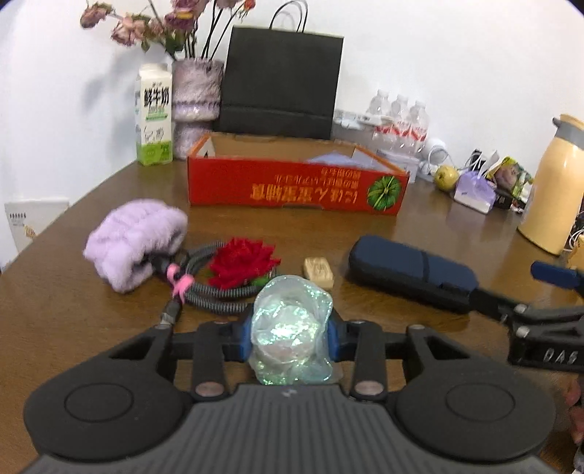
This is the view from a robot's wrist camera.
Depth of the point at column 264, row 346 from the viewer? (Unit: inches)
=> 4.6 inches
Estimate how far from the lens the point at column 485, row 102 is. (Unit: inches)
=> 26.2 inches
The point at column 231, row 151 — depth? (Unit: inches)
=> 21.6 inches
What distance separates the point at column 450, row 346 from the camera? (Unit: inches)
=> 3.0 inches
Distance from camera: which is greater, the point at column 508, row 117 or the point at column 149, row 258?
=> the point at column 508, row 117
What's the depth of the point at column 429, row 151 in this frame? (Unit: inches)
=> 26.8 inches
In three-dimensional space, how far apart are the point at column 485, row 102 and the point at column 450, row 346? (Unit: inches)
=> 39.4 inches
